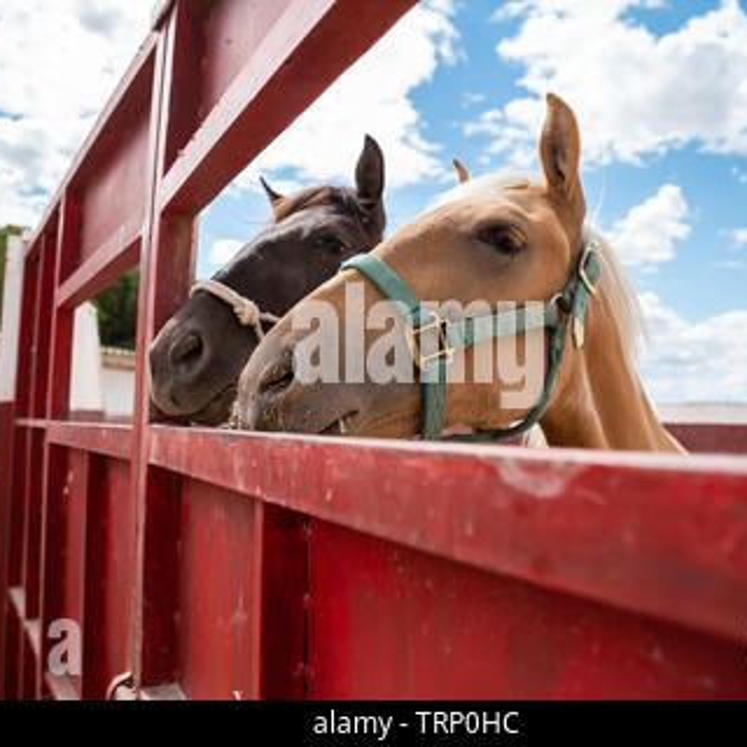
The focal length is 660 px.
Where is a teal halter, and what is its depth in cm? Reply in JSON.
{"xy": [482, 334], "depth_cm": 98.1}
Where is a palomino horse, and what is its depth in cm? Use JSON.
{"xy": [491, 274], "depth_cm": 101.1}
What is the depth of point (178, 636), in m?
0.986
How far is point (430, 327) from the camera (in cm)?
94.7
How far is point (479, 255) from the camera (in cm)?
101.2
